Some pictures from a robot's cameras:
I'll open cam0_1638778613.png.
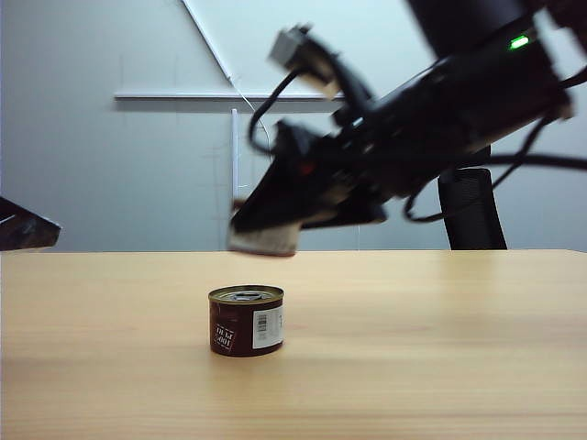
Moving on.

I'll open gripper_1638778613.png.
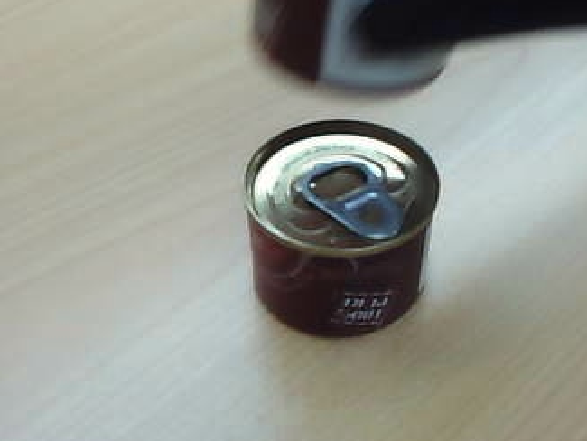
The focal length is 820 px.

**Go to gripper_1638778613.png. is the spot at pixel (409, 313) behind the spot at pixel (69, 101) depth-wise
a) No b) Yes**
a)

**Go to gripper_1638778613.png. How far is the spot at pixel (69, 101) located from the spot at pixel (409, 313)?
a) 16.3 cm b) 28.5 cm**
a)

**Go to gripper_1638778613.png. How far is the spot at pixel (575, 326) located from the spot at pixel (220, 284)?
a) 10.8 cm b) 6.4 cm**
a)

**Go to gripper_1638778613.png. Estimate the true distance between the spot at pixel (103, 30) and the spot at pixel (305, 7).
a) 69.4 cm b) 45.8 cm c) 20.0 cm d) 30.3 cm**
c)

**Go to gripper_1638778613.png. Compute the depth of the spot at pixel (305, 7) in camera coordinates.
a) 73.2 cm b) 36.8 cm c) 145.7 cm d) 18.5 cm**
d)

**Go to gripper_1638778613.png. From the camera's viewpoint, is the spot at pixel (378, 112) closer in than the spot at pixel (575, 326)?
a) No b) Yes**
a)

